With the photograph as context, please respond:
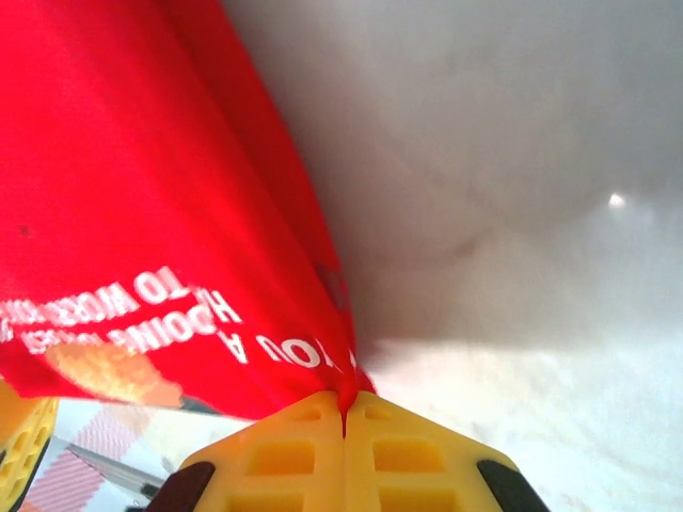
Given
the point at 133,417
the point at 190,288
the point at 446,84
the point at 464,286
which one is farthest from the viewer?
the point at 133,417

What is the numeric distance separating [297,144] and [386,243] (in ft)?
0.083

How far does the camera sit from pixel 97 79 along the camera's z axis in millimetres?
69

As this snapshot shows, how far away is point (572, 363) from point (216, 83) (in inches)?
3.27

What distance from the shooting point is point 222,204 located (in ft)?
0.257

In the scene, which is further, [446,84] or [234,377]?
[234,377]

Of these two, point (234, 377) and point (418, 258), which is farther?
point (234, 377)

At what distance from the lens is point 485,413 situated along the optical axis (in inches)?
4.15

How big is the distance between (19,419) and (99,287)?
0.382 feet

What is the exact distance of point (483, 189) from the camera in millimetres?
66

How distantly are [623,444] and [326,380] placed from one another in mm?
67

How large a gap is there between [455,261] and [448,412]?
0.178 ft

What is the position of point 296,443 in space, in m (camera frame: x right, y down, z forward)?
(-0.007, 0.031, 0.070)

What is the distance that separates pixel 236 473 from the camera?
0.061m

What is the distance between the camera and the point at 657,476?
0.093m

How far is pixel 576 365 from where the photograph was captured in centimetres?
8.2

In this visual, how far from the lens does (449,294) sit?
8.4cm

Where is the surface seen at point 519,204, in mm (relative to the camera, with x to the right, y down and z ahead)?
(28, -8, 65)

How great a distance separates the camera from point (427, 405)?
115 millimetres

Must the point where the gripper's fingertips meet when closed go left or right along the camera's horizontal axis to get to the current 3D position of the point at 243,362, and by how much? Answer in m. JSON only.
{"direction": "left", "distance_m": 0.026}

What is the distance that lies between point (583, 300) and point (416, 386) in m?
0.052

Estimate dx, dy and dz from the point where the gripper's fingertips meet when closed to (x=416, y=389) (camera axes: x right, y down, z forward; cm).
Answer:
(2.0, 0.0, 1.9)

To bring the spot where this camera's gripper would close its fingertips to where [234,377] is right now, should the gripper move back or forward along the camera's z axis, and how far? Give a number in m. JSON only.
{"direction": "forward", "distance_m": 0.024}

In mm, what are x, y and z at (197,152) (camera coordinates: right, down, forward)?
(-24, -18, 72)

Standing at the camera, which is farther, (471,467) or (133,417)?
(133,417)

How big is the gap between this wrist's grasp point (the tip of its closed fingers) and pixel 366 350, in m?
0.021

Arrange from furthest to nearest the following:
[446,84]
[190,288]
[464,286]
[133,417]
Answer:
[133,417], [190,288], [464,286], [446,84]
